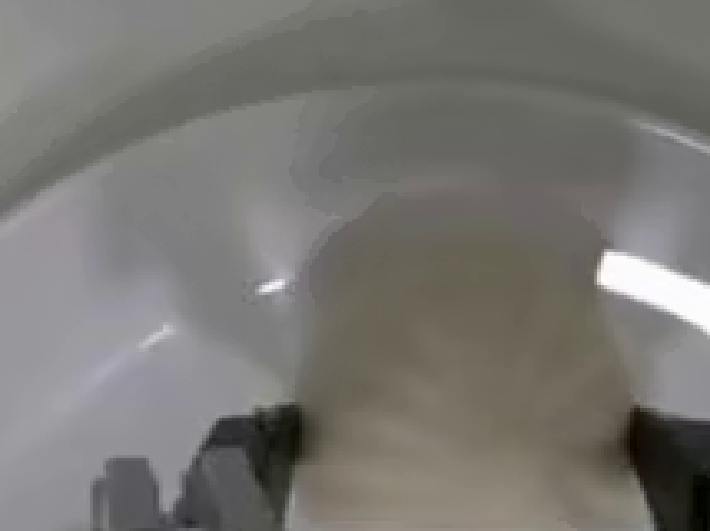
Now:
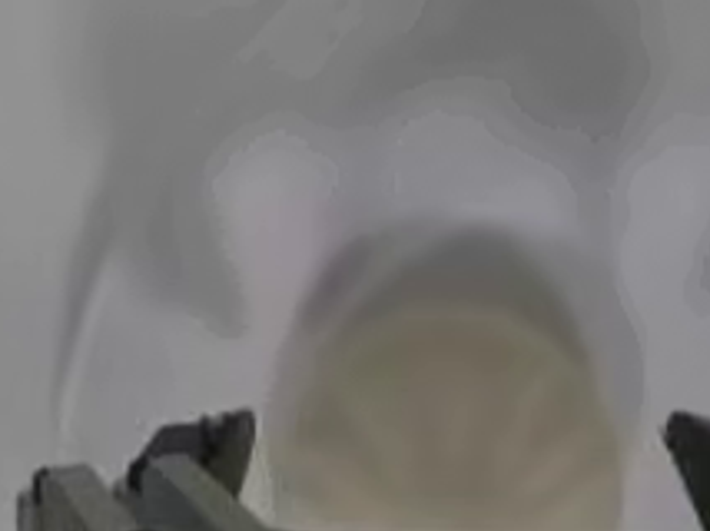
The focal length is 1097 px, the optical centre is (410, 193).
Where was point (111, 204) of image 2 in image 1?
out of view
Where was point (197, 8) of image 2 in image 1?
out of view
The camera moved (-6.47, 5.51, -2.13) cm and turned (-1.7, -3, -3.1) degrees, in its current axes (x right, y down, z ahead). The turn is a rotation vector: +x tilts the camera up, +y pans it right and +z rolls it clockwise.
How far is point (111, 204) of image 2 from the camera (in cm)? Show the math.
In image 1: out of view, so can't triangulate
Estimated depth ≈ 25.8 cm
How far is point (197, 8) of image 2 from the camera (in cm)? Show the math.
In image 1: out of view, so can't triangulate
Estimated depth ≈ 26.0 cm
